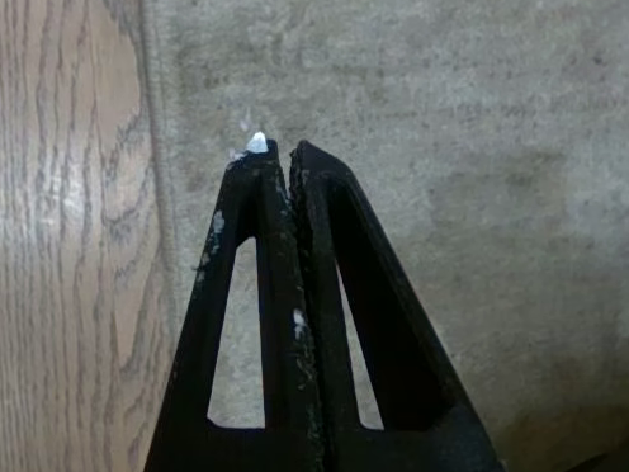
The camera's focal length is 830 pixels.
**camera to the spot at (486, 278) distance pls**
57.9 centimetres.

**What's the camera depth reading for the spot at (294, 117)?**
56.0 centimetres.

**What is the depth value of the spot at (512, 284)?**
58.1 centimetres.

**What's the distance to the spot at (150, 182) from the camera position?**
55.6 centimetres.

